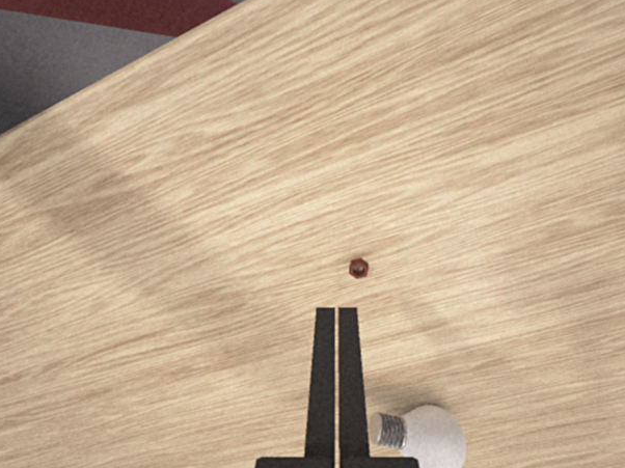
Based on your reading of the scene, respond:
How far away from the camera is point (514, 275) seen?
0.211 meters

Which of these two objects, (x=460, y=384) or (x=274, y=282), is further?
(x=460, y=384)

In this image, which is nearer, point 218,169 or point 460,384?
point 218,169

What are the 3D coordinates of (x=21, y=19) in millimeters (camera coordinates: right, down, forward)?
(-752, -559, 846)

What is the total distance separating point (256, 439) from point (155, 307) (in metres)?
0.204

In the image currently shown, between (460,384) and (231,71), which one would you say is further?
(460,384)

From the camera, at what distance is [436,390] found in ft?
0.925

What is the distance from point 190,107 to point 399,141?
0.119 metres

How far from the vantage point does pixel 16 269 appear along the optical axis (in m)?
0.244

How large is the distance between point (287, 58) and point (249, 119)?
0.038 meters

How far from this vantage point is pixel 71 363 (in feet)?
0.974

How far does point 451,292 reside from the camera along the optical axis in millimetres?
223

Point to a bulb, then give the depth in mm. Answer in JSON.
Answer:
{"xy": [423, 439], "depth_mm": 254}

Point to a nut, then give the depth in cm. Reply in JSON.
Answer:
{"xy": [358, 264], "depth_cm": 20.9}

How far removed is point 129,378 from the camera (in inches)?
11.90

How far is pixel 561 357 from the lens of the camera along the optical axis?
24.8 cm

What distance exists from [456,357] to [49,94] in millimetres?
1225

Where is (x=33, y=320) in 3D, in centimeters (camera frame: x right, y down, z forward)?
(-23.1, 7.1, 27.0)

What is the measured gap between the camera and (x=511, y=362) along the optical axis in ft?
0.839
